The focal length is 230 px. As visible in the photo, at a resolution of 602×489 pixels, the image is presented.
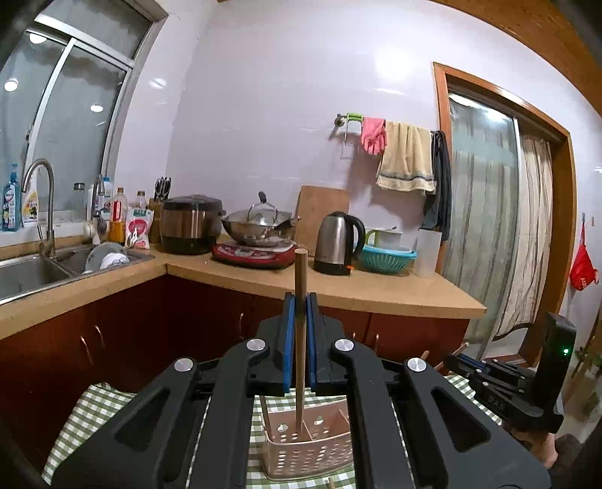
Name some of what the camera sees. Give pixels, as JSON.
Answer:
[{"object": "basket", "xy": [309, 448]}, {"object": "round chopstick", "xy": [300, 324]}]

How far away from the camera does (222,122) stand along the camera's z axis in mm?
1240

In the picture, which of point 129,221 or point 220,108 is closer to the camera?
point 129,221

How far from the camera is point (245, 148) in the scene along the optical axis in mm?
1234

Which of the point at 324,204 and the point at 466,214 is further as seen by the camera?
the point at 466,214

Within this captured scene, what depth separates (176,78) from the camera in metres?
1.150

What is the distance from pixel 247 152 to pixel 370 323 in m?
1.091

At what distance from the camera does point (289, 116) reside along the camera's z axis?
117.2 cm

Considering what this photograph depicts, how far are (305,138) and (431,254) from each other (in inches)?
34.21

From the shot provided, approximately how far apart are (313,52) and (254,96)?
478 millimetres

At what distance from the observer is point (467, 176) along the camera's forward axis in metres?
1.234

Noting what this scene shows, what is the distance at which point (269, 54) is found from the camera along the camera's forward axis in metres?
1.138

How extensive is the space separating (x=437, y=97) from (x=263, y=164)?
113.1cm

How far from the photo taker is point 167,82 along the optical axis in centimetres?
108.2

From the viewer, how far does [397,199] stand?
3.701 feet

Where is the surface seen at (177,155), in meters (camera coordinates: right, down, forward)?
(-0.832, -0.586, 1.317)

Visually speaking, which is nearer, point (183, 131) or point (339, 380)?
point (339, 380)

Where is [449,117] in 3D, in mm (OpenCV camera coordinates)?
(859, -729, 990)
